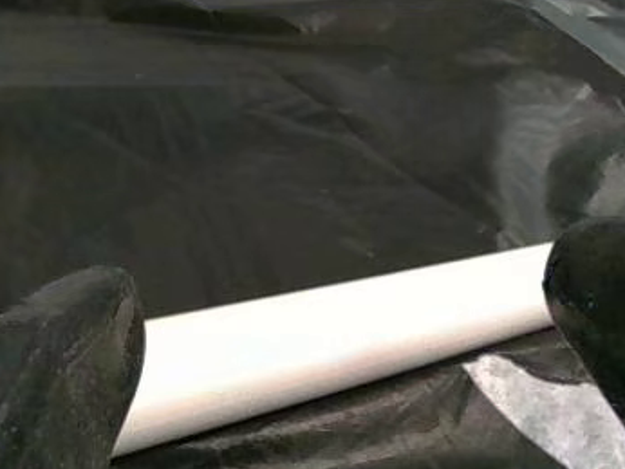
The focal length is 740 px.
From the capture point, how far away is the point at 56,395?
0.233 feet

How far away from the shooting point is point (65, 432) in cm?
7.4

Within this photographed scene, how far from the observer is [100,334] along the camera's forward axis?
83 mm

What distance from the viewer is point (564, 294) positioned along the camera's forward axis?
0.331ft

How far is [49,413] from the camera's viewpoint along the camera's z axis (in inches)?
2.75

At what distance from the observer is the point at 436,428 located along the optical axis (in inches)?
9.04

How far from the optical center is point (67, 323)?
0.078m

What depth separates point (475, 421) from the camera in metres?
0.233

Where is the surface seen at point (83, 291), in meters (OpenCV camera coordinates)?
(-0.027, 0.007, 0.086)

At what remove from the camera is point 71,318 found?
0.079 m
